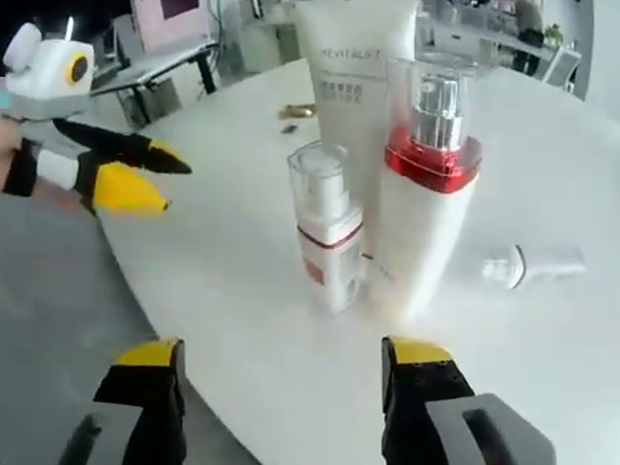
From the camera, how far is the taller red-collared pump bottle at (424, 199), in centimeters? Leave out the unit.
10.6
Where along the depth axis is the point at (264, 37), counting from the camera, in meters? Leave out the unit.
3.097
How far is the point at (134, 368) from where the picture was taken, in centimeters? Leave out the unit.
7.7
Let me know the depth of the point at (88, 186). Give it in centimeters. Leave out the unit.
12.7
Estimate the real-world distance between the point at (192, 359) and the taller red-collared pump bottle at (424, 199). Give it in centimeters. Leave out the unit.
18.7
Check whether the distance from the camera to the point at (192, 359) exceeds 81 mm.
yes
